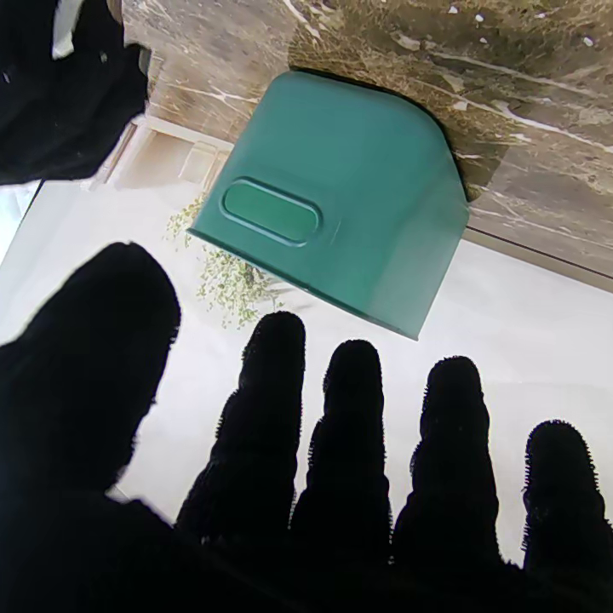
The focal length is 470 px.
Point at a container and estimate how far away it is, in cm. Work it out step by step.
Position in the image: (342, 197)
Endpoints: (301, 287), (397, 95)
Apparent size = √((397 - 301)² + (287 - 95)²) = 215 px
Real size ≈ 14.5 cm
Distance = focal length · real size / apparent size = 470 · 14.5 / 215 = 31.7 cm
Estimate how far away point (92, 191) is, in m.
1.033
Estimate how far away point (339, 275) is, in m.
0.305
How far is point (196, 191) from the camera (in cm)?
88.0
